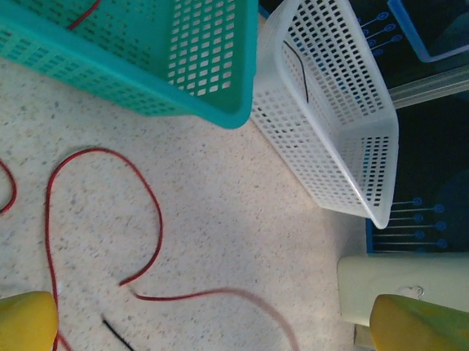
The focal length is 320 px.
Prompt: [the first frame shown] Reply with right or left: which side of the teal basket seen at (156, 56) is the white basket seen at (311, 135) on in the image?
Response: right

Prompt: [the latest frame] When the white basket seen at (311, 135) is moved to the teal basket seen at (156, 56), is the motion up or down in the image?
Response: up

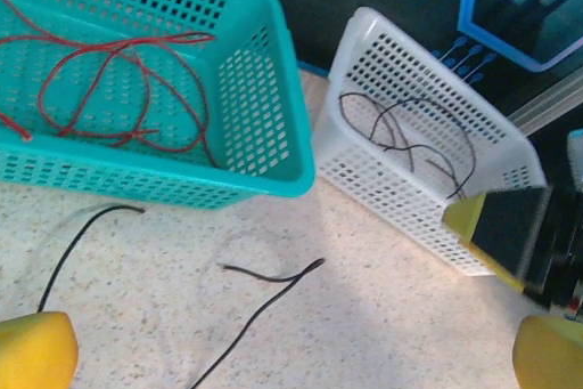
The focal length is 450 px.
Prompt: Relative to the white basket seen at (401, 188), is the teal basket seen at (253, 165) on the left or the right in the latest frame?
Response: left

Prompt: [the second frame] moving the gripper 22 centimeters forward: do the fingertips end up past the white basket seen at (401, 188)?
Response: no

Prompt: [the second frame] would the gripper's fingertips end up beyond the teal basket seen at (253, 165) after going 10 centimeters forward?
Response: no

